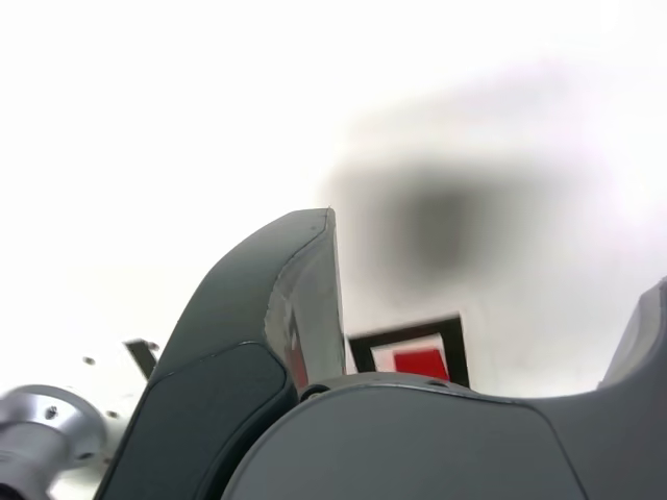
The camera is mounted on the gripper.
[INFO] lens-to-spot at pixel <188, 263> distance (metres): 0.321
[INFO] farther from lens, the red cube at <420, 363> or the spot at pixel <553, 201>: red cube at <420, 363>
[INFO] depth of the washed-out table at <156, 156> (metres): 0.285
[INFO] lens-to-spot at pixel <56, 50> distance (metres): 0.256
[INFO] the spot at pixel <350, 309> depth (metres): 0.338
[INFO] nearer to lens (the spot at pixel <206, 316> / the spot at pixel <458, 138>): spot at pixel <206, 316>
